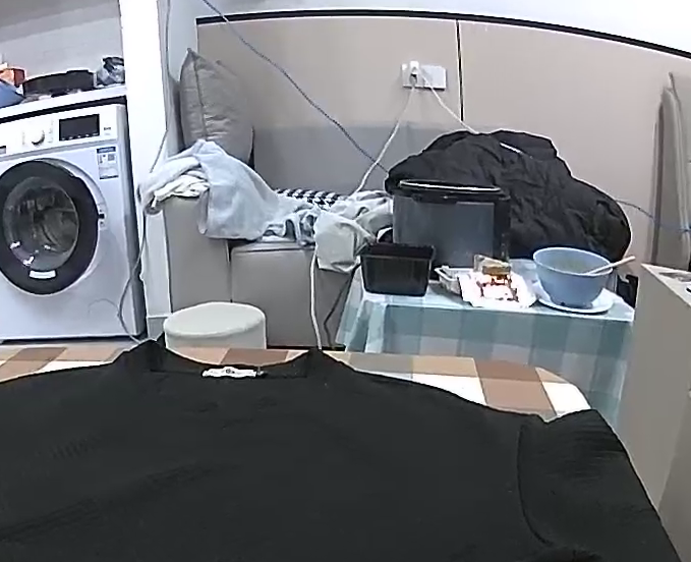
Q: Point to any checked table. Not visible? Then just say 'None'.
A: (532, 386)
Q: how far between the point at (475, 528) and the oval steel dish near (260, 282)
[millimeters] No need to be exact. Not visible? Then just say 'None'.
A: None
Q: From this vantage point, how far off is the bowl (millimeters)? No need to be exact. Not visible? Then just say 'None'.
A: The depth is 1323 millimetres.
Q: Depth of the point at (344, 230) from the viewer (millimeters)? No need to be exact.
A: It's 1921 millimetres away.
